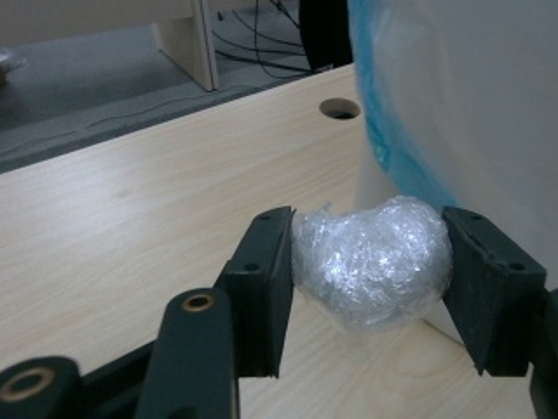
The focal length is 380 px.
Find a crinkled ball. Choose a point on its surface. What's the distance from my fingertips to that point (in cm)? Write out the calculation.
Where the fingertips would meet: at (369, 234), depth ≈ 11.4 cm
Crinkled ball: at (374, 254), depth ≈ 8.7 cm
Forward = object depth − fingertip depth = 8.7 − 11.4 = -2.7 cm
Right of the fingertips ≈ -0.1 cm
Down from the fingertips ≈ 0.3 cm
Distance = √(forward² + right² + down²) = √((-2.7)² + (-0.1)² + 0.3²) = 2.7 cm
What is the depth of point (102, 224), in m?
0.297
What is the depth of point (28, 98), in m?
1.492
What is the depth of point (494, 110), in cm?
14.2
